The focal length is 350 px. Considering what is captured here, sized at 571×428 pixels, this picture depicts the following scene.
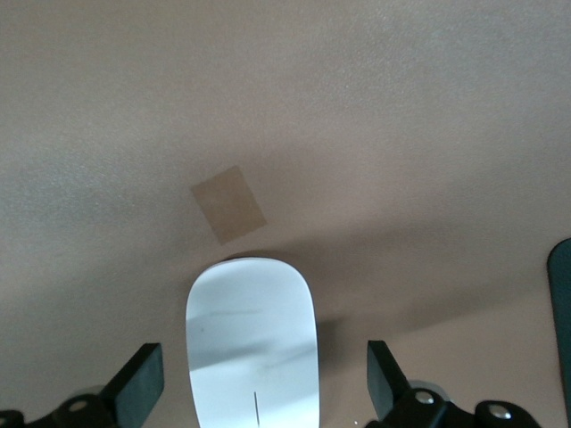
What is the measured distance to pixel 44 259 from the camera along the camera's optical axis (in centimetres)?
15.9

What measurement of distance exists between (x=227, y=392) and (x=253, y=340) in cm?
2.9

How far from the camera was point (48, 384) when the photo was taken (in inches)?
6.91

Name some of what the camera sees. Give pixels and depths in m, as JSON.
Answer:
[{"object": "mouse", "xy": [253, 344], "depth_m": 0.155}]

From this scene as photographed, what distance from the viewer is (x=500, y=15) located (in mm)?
140

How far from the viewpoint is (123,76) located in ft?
0.464

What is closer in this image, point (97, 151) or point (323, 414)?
point (97, 151)

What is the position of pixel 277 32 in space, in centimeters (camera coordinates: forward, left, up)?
(13.9, 0.5, 7.5)

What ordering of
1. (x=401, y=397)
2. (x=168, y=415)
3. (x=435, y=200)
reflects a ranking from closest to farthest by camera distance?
(x=401, y=397), (x=435, y=200), (x=168, y=415)

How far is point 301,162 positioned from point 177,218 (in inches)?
2.39

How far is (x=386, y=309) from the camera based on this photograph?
0.559 feet

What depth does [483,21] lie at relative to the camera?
0.459 feet

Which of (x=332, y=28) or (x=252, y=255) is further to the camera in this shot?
(x=252, y=255)

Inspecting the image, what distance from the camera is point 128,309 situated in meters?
0.167

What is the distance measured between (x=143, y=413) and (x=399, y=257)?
0.413 ft

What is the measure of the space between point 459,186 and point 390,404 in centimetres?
9.8

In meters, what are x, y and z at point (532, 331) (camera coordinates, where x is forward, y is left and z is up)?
(0.176, -0.125, -0.058)

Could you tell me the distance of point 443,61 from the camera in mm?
143
